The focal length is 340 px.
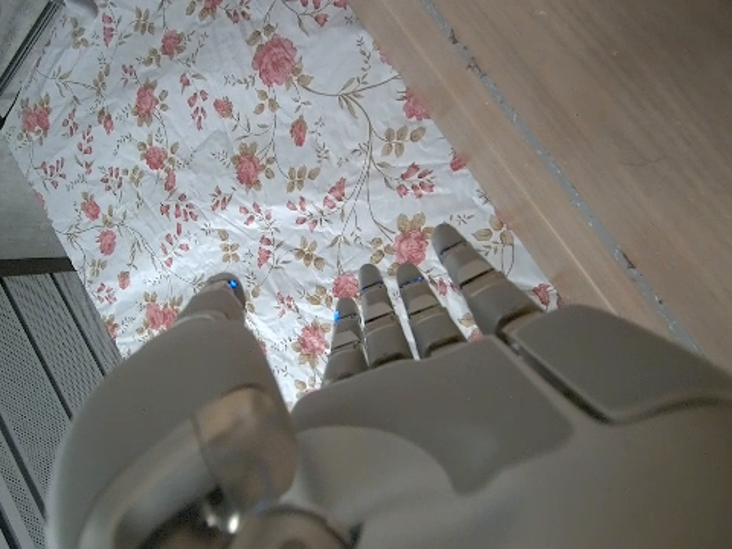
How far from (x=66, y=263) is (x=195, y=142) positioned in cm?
136.7

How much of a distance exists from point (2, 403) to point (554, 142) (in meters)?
1.65

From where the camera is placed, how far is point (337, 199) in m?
0.59

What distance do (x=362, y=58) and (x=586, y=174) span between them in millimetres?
445

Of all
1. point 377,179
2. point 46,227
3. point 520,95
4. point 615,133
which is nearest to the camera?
point 615,133

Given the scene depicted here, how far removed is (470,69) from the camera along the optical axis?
28.7 centimetres

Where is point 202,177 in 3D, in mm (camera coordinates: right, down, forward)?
(-333, -180, 649)

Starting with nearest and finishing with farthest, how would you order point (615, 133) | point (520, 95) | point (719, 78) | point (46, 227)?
point (719, 78) → point (615, 133) → point (520, 95) → point (46, 227)

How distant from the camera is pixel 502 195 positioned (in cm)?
45.6

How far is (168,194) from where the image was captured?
2.192 feet

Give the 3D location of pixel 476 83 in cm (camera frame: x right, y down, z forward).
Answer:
(8.7, -14.4, 29.8)

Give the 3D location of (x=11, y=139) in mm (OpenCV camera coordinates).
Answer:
(-926, -326, 771)

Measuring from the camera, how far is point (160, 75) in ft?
2.13

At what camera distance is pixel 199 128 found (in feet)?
2.12

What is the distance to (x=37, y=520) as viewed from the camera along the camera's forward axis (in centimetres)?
91.8

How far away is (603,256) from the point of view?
11.73 inches

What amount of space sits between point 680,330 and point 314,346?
0.48m

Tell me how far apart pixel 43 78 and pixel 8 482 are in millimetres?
1121

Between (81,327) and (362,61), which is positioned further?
(81,327)

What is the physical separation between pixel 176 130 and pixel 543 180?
0.67 m

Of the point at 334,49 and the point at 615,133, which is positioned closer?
the point at 615,133

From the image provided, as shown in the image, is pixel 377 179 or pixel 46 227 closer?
pixel 377 179

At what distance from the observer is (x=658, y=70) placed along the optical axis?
0.14 metres
